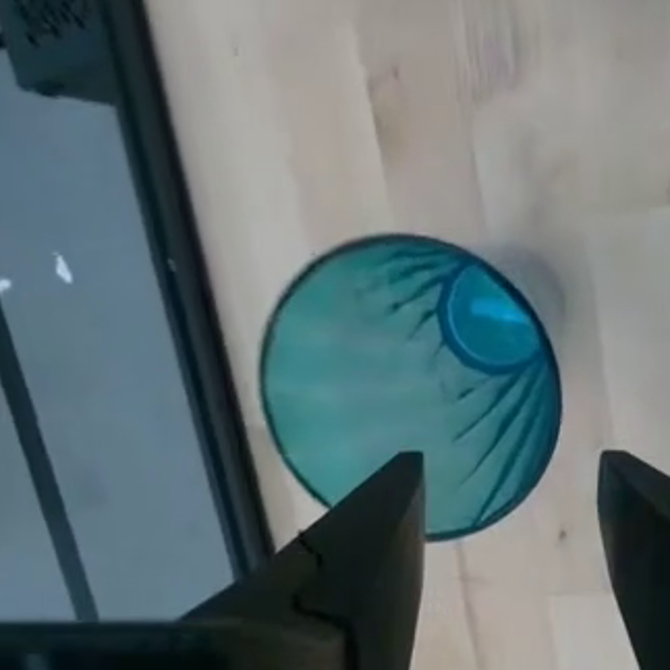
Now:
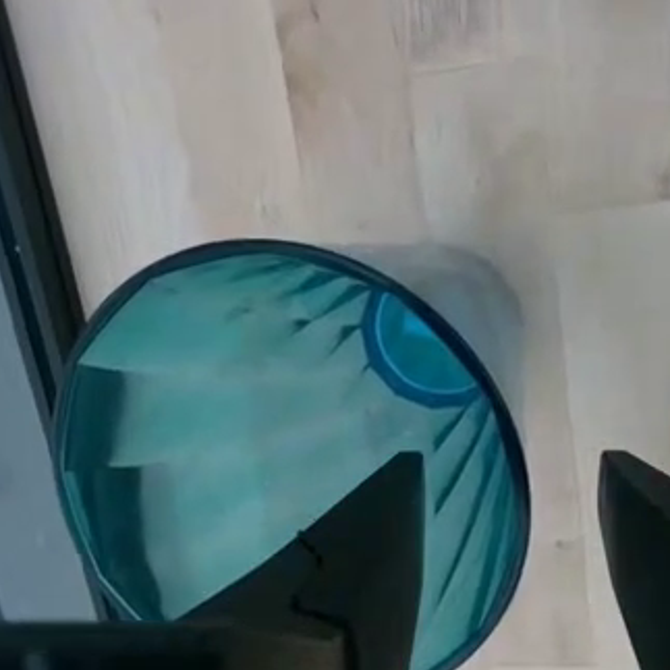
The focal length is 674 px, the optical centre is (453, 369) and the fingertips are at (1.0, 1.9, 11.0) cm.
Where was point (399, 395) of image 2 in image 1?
[466, 365]
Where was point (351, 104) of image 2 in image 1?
[425, 141]
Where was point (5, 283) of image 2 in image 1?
[161, 290]
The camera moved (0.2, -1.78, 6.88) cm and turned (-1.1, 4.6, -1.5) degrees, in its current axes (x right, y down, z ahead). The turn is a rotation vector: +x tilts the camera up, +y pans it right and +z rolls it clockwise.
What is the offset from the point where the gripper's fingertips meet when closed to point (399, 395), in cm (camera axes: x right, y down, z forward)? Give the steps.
Match in image 1: (466, 365)
Lens distortion: small
With the camera's turn undone = (466, 365) rotated by (1.1, -4.6, 1.5) degrees = (412, 352)
Parallax in y = 352 − 395 = -43 px
Pixels from centre = 352 − 369 = -17 px
Depth = (focal length × move down − pixels from centre × move ahead) / parallax = (674 × (-1.78) − (-17) × 6.88) / (-43) = (-1199.72 − (-116.96)) / (-43) = -1082.76 / (-43) = 25.2 cm
Right of the camera = (x − centre x) × depth / focal length = (399 − 453) × 25.2 / 674 = -2.0 cm
Down from the camera = (y − centre y) × depth / focal length = (395 − 369) × 25.2 / 674 = 1.0 cm
Offset = (right, down, depth) − fingertips = (-2.0, 1.0, 25.2) − (1.0, 1.9, 11.0) = (-3.0, -0.9, 14.2) cm
Between the fingers? no
